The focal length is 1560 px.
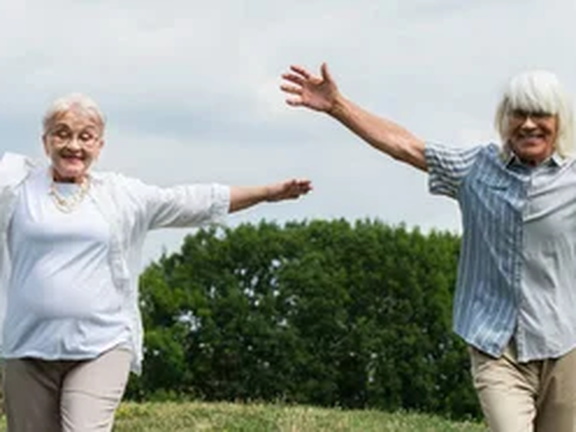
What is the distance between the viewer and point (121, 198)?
7.29 m

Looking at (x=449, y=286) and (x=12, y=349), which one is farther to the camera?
(x=449, y=286)

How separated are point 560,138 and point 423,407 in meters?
44.5

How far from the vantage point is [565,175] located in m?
6.66

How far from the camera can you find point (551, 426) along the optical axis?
663 centimetres

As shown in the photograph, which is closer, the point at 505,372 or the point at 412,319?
the point at 505,372

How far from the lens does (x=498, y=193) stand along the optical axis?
21.8 feet

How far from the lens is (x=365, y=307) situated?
166 ft

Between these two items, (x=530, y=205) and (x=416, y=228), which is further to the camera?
(x=416, y=228)

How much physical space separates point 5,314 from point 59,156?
0.79 meters

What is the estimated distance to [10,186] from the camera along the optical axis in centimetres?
727

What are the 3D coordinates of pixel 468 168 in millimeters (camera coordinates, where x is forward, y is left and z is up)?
(6787, -781, 207)

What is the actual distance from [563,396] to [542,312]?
0.38 m

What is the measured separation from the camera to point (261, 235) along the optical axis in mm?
49933

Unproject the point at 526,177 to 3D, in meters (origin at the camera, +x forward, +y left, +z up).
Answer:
(6.63, -1.01, 0.16)

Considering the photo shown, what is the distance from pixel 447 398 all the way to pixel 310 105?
4427cm

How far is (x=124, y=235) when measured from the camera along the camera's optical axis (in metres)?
7.25

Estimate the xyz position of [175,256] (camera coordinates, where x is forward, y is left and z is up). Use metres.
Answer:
(51.44, 3.71, -1.34)

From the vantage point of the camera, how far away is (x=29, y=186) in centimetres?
724

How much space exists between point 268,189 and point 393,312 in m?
42.9

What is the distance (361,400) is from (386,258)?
469 cm
